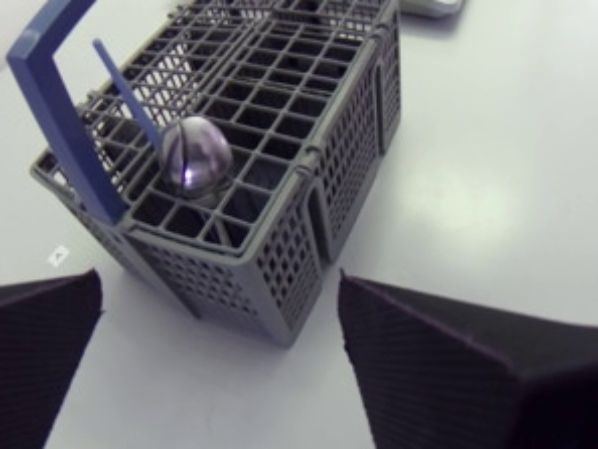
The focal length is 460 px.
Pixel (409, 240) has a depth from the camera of 0.301 metres.
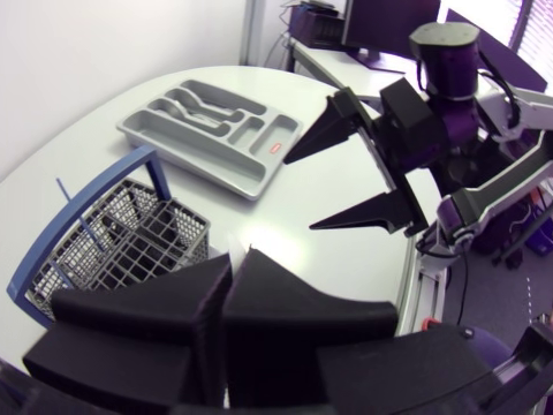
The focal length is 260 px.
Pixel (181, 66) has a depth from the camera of 0.870 metres.
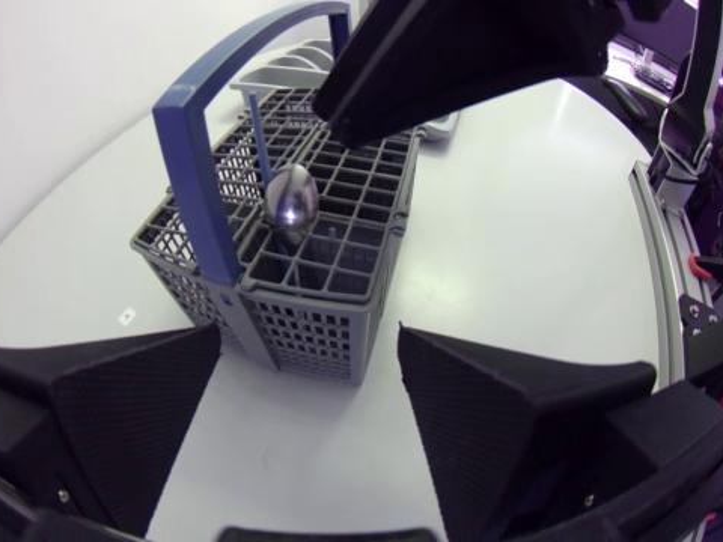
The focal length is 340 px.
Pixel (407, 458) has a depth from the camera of 0.211 metres.
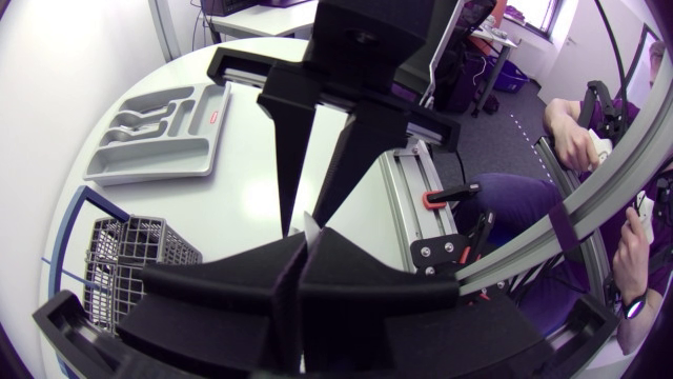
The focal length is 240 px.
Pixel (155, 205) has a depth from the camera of 0.367 metres.
